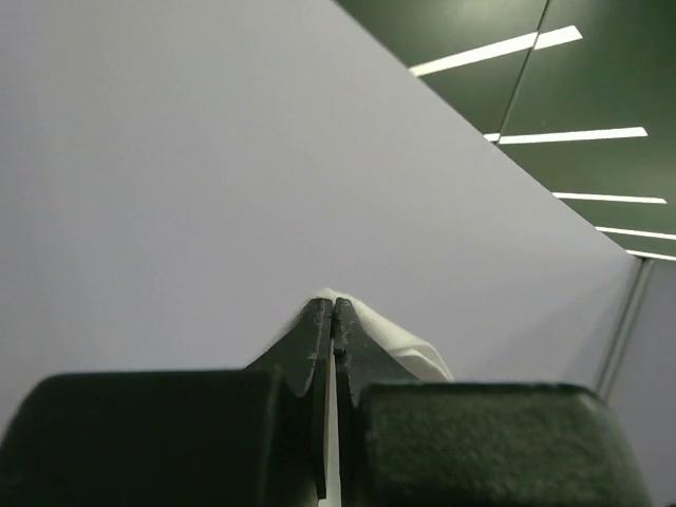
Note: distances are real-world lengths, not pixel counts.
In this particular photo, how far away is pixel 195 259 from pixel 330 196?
161mm

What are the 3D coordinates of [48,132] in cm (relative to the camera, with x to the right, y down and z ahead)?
(-23.1, -9.9, 32.3)

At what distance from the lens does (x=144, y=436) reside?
3.1 cm

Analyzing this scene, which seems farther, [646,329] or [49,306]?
[646,329]

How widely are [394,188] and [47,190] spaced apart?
1.167 feet

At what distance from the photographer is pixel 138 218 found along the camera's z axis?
0.36 meters

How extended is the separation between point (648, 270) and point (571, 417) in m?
1.07

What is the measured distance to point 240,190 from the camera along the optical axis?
16.03 inches

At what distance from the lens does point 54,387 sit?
0.03 m

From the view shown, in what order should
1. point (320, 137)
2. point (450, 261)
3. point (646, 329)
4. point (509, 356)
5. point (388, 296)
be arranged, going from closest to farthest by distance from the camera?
point (320, 137)
point (388, 296)
point (450, 261)
point (509, 356)
point (646, 329)

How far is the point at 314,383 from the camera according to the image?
0.07 metres

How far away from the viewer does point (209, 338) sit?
0.41 meters

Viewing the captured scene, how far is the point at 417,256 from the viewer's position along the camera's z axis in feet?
1.80

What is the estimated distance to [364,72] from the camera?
46.9 cm

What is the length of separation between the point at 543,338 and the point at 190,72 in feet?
2.30

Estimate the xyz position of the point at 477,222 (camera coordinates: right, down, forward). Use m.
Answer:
(0.203, -0.052, 0.603)

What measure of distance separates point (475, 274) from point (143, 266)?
0.46 metres

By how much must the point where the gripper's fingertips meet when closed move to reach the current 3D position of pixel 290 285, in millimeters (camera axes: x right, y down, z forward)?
(-51, 12, 304)

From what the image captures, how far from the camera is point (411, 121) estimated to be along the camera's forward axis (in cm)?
51.2

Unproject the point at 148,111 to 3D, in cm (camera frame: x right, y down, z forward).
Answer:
(-16.7, -12.8, 35.7)

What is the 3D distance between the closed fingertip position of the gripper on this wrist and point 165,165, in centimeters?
28.7

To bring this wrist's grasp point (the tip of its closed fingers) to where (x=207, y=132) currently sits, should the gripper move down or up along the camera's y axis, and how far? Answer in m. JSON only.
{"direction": "up", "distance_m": 0.136}

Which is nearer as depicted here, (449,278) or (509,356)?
(449,278)

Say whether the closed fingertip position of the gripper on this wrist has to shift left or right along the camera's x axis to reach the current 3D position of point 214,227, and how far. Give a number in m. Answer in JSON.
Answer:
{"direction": "left", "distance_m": 0.119}

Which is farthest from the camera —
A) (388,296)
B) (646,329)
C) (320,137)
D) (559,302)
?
(646,329)

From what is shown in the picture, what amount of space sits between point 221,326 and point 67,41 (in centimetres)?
27.6

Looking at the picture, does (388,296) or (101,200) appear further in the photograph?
(388,296)
